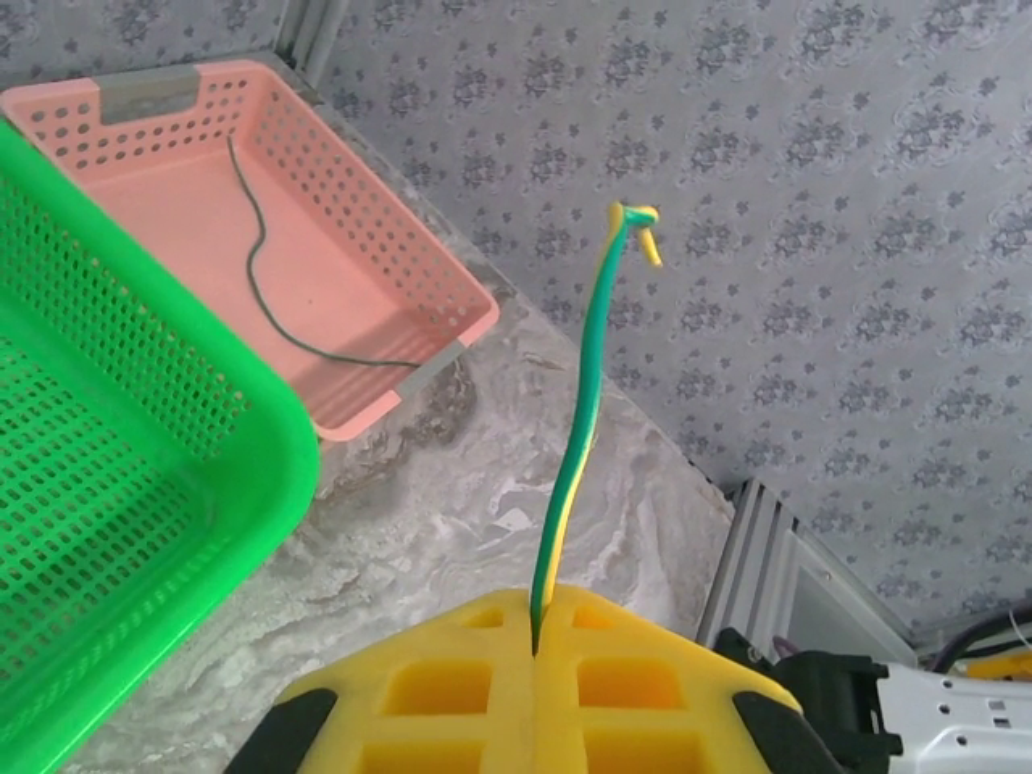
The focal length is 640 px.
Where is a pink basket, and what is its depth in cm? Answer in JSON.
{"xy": [357, 278], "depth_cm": 56.6}
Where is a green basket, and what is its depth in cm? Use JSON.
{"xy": [158, 455], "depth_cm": 39.3}
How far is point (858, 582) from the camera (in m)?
0.760
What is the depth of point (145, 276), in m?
0.351
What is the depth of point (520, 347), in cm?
64.4
